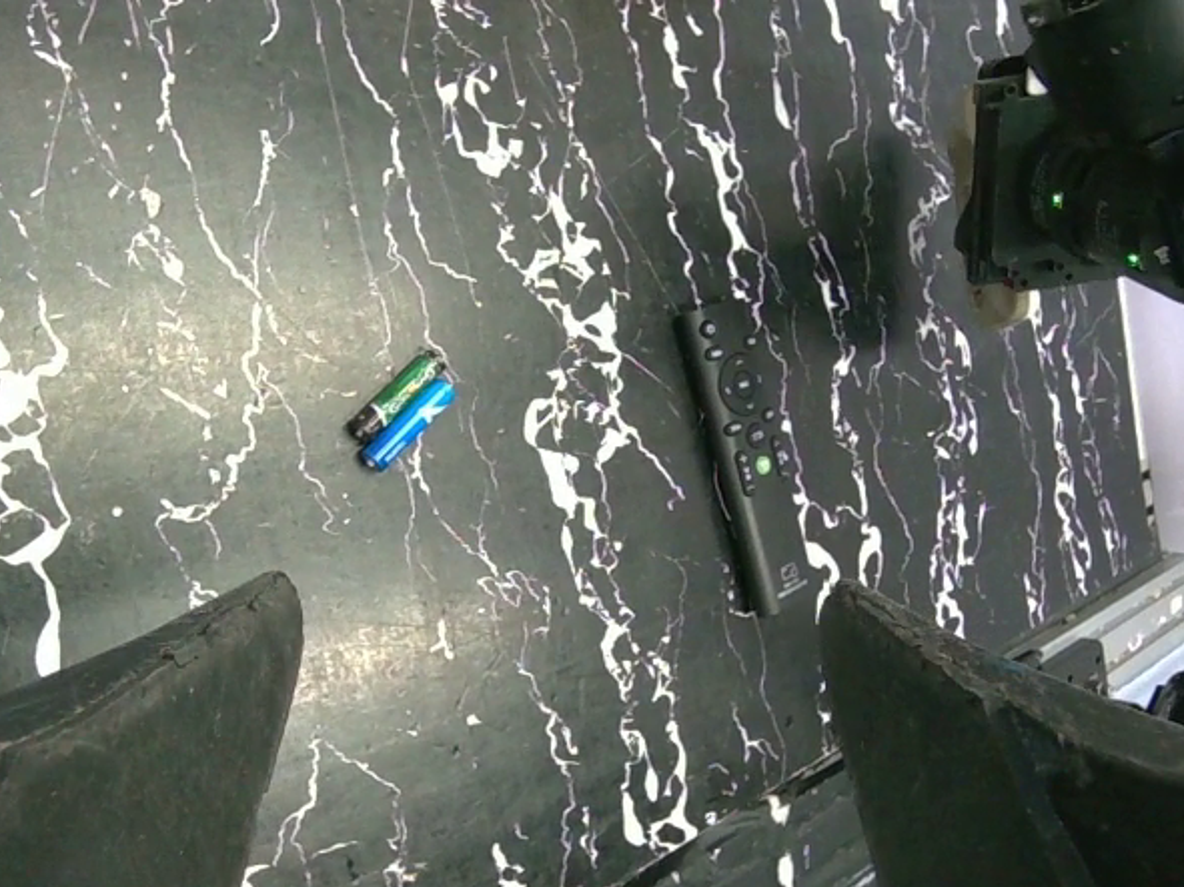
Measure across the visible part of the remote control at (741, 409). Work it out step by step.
Actual span ≈ 14.7 cm
Opposite edges: (716, 305), (788, 595)
Span in pixels = sqrt((788 - 716)^2 + (595 - 305)^2) = 299 px
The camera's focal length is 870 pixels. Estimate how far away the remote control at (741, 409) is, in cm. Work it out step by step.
Distance = focal length * actual span / span in pixels = 870 * 14.7 / 299 = 42.8 cm
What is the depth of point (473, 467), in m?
0.345
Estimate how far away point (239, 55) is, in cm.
29.7
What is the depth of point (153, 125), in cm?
28.2
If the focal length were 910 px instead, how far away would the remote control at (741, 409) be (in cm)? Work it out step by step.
Distance = focal length * actual span / span in pixels = 910 * 14.7 / 299 = 44.7 cm
